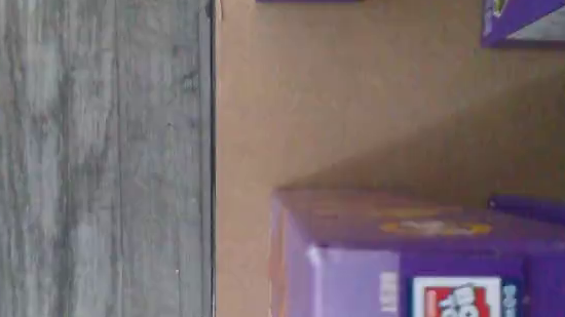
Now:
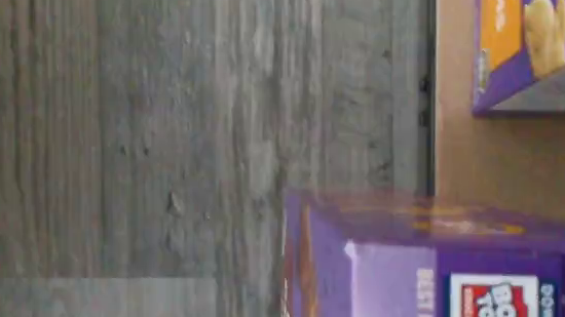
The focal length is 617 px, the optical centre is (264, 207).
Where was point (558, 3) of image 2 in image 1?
out of view
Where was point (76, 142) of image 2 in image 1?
out of view
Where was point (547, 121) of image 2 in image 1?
[342, 12]
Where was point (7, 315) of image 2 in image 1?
out of view
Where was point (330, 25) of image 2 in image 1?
out of view
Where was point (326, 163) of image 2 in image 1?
[120, 72]
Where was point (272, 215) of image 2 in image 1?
[57, 134]
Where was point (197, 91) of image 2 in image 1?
out of view
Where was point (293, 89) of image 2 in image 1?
out of view
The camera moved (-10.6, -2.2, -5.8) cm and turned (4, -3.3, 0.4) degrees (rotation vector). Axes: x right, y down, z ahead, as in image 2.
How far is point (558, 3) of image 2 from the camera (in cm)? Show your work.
Same point in image 1: out of view, so can't triangulate
Depth by eye ≈ 22.8 cm
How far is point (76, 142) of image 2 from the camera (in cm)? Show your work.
Same point in image 1: out of view, so can't triangulate
Depth by eye ≈ 43.8 cm
